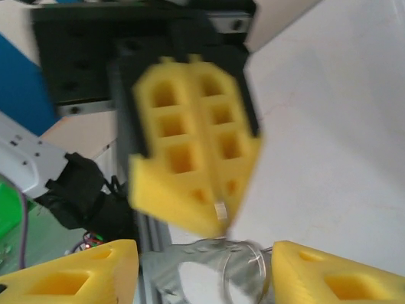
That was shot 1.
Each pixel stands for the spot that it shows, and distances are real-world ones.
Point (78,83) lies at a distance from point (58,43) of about 22 millimeters.
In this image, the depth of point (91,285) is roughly 65 millimeters.
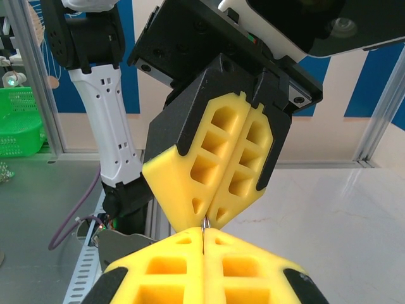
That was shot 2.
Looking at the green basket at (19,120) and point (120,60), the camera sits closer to point (120,60).
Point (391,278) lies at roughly 473 millimeters from the camera.
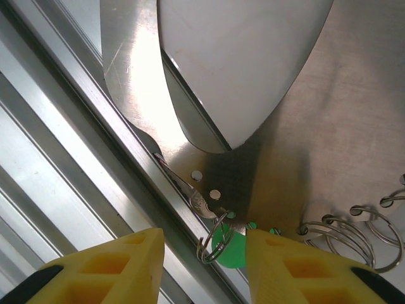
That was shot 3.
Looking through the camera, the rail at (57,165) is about 101 millimeters away.
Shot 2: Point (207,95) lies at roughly 100 millimeters from the camera.
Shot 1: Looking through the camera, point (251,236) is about 344 millimeters away.
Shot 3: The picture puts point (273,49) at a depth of 78 millimeters.
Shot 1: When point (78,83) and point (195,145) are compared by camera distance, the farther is point (78,83).
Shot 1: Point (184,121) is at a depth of 108 millimeters.
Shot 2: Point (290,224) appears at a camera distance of 570 millimeters.
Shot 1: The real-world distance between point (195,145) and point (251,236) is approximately 264 millimeters.
